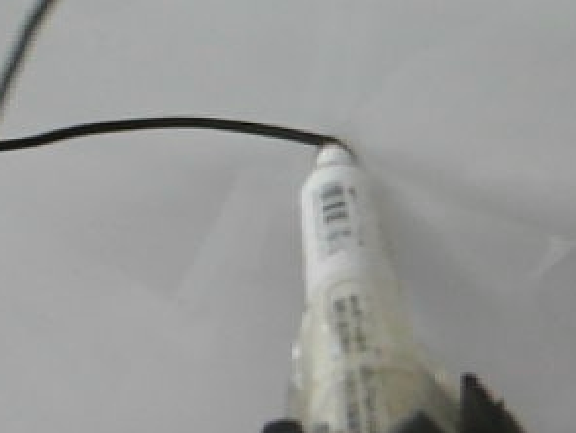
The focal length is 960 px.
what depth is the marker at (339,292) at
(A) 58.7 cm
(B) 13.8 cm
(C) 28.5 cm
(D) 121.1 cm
B
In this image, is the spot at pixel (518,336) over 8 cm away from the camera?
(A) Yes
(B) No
A
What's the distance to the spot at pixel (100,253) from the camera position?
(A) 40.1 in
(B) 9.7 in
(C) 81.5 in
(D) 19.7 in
B
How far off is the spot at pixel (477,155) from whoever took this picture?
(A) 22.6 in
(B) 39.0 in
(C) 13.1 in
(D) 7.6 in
D
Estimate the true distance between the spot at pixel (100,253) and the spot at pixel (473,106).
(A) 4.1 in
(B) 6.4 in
A
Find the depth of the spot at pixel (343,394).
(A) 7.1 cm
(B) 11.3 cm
B
